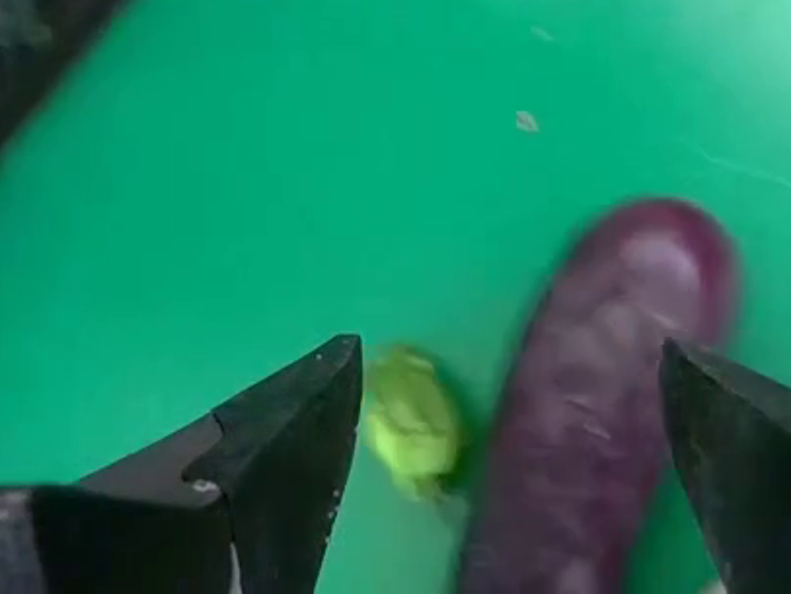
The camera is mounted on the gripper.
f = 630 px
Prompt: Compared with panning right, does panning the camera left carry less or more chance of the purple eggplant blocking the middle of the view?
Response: less

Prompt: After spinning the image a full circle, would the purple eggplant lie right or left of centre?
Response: right

